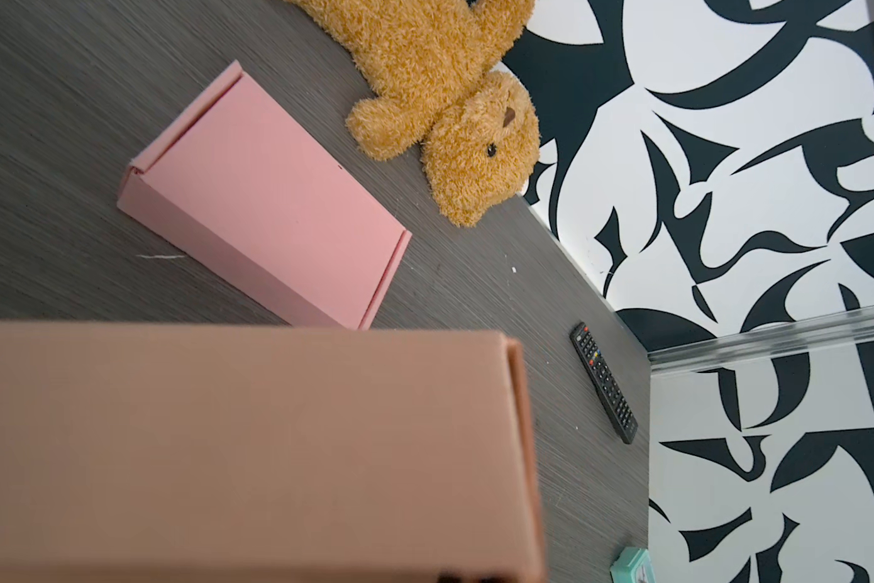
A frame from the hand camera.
If the gripper moved left, as seen from its wrist camera, would that carry it toward the teddy bear?
(A) yes (B) no
Answer:
A
If the gripper moved a little to the left in this view, would it get closer to the teddy bear?
(A) no (B) yes
Answer:
B
